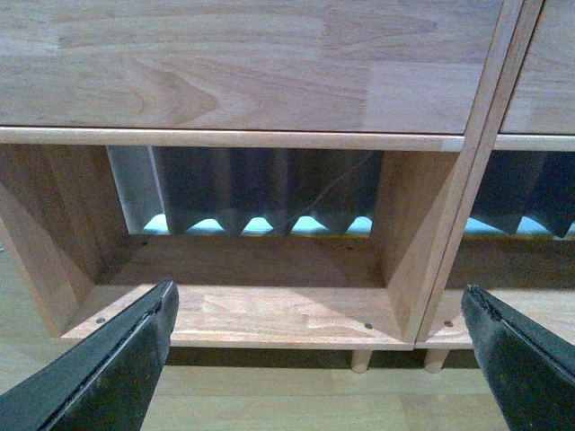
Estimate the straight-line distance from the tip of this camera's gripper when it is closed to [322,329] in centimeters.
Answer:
52.8

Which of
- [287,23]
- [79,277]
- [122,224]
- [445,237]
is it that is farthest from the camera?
[122,224]

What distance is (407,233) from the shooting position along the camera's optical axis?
0.549m

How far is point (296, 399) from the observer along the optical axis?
644mm

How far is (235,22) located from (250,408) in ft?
1.951

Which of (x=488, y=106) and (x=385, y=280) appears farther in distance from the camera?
(x=385, y=280)

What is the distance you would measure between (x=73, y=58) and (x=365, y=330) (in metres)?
0.546

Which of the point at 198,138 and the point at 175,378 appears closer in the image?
the point at 198,138

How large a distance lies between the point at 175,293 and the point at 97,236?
0.667 metres

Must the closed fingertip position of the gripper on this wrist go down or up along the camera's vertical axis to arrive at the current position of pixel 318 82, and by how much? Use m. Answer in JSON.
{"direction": "up", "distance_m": 0.161}

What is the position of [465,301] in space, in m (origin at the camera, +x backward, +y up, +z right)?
(-0.103, -0.023, 0.051)

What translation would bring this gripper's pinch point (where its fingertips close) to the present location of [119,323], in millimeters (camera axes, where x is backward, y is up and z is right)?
(22, -2, -46)

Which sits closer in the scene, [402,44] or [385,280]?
[402,44]

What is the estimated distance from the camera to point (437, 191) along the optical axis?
44.1cm

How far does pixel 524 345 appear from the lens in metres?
0.078

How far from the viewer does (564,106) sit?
0.377 metres

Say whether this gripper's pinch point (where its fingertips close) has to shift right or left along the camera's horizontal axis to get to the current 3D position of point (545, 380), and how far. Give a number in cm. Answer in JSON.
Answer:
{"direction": "right", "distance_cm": 4.4}

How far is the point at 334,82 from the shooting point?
36.2 centimetres

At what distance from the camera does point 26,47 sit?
0.347 meters

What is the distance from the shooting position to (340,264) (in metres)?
0.728

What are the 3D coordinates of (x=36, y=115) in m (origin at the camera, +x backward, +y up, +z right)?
(-0.382, 0.113, -0.270)

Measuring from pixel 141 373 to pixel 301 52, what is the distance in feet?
1.103

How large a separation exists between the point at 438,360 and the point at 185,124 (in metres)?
0.603

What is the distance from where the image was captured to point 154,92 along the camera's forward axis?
369 millimetres

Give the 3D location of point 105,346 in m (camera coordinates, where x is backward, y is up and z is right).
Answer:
(-0.072, -0.026, -0.037)

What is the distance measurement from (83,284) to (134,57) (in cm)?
44.9

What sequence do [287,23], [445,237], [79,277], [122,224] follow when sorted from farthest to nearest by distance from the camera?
[122,224] → [79,277] → [445,237] → [287,23]
